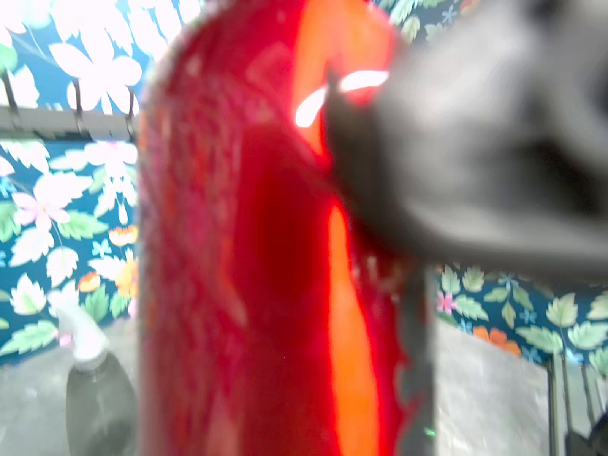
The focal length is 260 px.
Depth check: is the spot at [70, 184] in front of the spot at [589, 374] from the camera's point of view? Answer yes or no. Yes.
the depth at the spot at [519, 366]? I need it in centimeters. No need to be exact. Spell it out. Fifty-six centimetres.
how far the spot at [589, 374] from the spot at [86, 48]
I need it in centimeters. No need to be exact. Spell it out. One hundred eleven centimetres.
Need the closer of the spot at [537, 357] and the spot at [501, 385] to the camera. The spot at [501, 385].
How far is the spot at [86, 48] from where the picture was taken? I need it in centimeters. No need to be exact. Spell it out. Forty centimetres.
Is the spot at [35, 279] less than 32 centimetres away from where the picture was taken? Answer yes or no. No.
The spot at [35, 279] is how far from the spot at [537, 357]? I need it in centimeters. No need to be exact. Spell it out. One hundred four centimetres.
